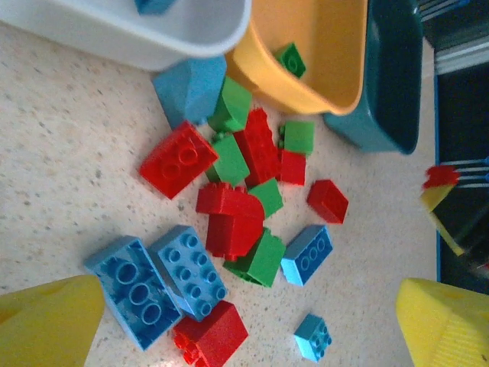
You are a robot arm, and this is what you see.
**Down or up — which way should the gripper shift in the frame to retreat from the orange-yellow container located at 326,30?**
down

**Which horizontal direction in the frame leads the blue lego located at 311,246 to the white container located at 105,28?**
left

**which way does the white container located at 105,28 move in the image to get to the blue brick located at 140,302, up or down?**
down

**In this wrist camera shot, should the orange-yellow container located at 326,30 be moved to the right or to the left to line up with the gripper?**
left

